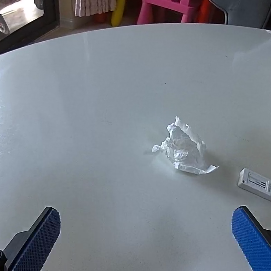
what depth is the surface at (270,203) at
18.5 cm.
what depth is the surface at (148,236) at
16.4 cm.
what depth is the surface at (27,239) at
7.6 cm.
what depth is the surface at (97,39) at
33.7 cm.
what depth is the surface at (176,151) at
18.9 cm.
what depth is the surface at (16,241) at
7.3 cm.
